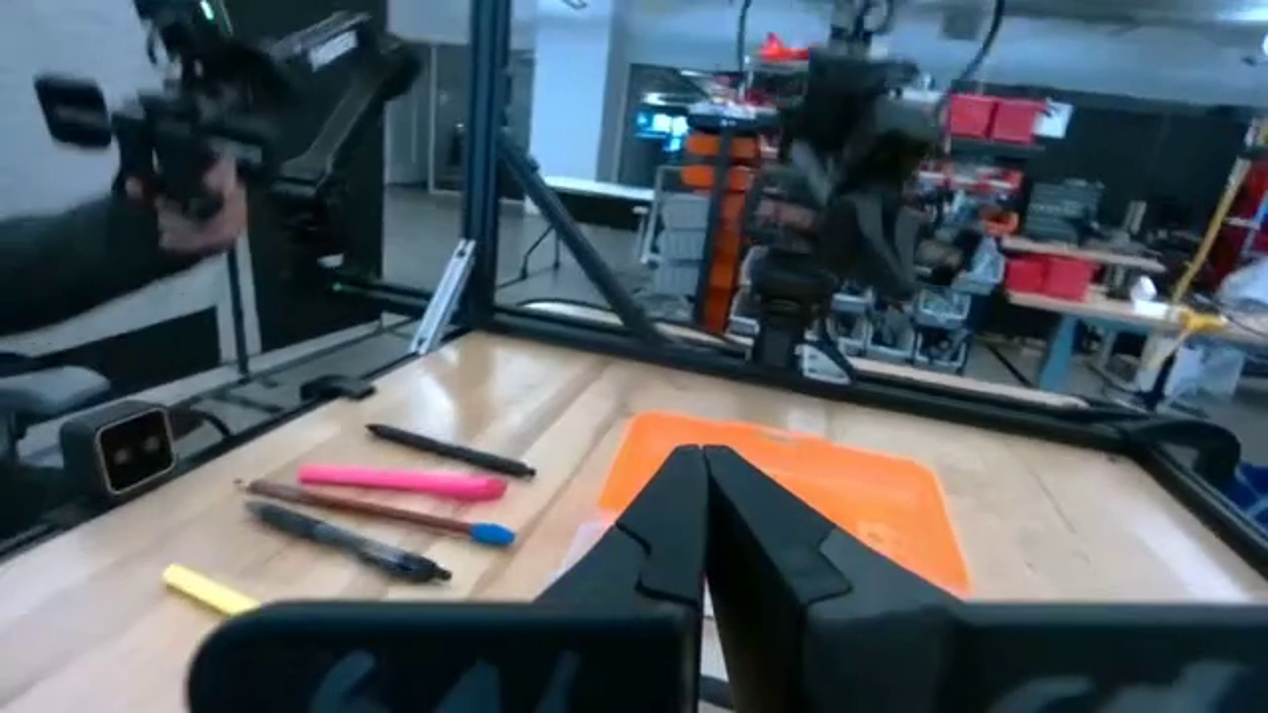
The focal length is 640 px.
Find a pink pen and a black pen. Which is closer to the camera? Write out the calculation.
Pink pen: pixel (472, 488), depth ≈ 43.2 cm
Black pen: pixel (407, 565), depth ≈ 35.1 cm
Comparison: 35.1 < 43.2
Closer to the camera: black pen
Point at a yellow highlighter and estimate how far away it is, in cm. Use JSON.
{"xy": [209, 593], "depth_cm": 32.0}
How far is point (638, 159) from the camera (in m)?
4.762
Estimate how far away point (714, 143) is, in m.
2.593
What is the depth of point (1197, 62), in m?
3.736
